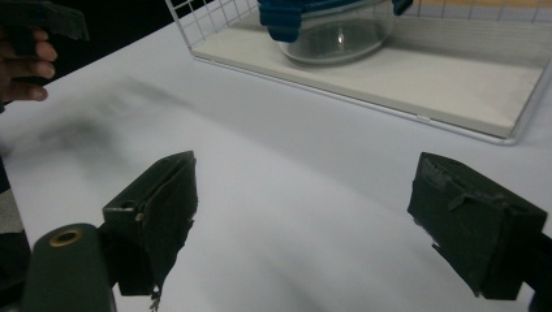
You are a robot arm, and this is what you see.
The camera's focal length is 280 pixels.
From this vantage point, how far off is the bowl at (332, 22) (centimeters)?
25.0 cm or so.
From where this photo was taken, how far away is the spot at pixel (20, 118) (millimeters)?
413 mm from the camera.
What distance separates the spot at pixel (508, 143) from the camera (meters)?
That's 0.189 m.
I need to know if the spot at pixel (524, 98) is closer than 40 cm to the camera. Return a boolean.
True
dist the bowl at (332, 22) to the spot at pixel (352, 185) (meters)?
Roughly 0.149 m in a straight line.
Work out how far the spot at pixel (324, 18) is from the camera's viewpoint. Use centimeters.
Estimated at 24.8 cm.
